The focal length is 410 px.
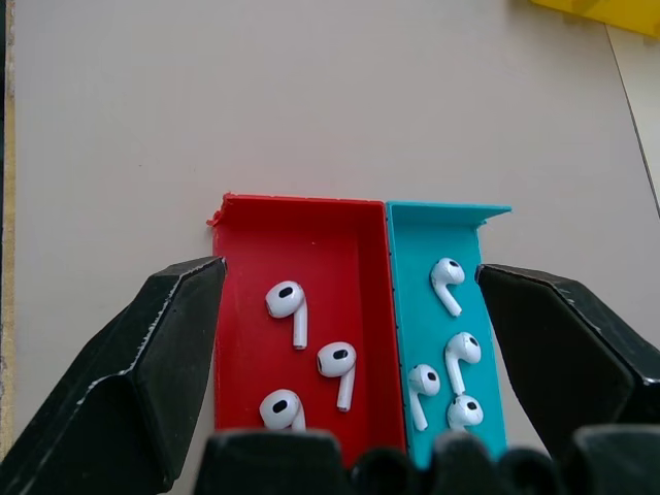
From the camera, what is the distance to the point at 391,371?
17.4cm

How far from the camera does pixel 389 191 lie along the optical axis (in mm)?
226

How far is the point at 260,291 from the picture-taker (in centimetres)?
19.0

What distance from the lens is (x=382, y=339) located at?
18.2 cm

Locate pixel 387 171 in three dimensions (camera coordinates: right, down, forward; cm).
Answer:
(3.5, -4.2, 22.8)

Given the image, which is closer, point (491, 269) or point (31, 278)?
point (491, 269)

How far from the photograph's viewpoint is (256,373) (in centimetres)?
18.1

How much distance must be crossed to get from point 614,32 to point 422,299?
0.292 metres

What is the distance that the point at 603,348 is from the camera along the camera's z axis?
62 mm

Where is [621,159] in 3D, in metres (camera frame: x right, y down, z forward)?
(0.216, -0.063, 0.292)

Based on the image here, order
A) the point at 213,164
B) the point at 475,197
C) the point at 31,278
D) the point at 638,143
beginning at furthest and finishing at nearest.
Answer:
the point at 638,143 → the point at 475,197 → the point at 213,164 → the point at 31,278

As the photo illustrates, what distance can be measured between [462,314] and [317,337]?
3.23 inches

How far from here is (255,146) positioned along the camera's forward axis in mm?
208

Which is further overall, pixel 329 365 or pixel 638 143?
pixel 638 143

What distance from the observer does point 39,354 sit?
0.524 feet

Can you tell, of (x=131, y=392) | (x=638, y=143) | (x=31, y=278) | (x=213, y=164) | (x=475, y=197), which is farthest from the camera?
(x=638, y=143)

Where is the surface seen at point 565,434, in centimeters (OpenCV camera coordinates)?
(4.3, 3.4, 7.2)

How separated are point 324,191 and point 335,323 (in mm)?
69

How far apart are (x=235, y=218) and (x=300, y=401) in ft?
0.286

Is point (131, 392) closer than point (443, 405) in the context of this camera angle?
Yes

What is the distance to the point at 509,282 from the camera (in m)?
0.087

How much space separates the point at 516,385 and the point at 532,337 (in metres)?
0.016

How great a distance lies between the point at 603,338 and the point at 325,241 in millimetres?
148
